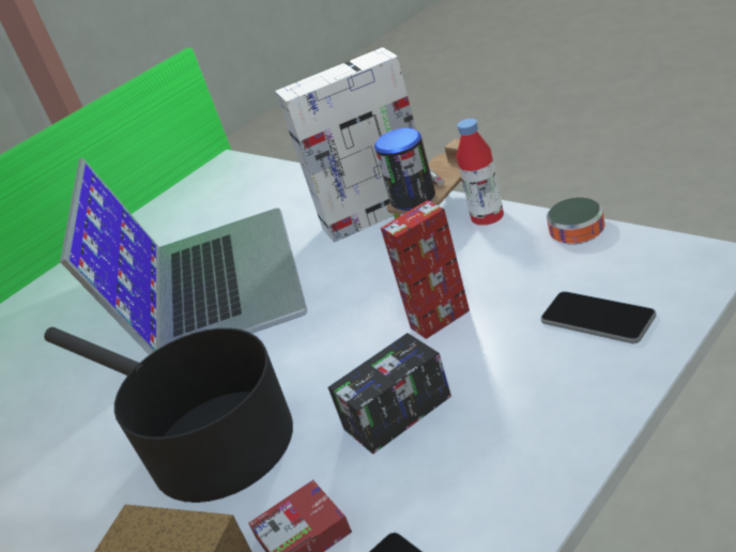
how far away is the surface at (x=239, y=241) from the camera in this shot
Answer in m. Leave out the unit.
1.59
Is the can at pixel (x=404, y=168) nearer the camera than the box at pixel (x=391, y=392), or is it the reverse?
box
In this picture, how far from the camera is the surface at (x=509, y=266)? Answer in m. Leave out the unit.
1.34
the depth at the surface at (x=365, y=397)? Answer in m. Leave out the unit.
1.07
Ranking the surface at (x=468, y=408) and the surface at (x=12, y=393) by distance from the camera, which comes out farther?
surface at (x=12, y=393)
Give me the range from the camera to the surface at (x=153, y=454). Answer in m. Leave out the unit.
1.07
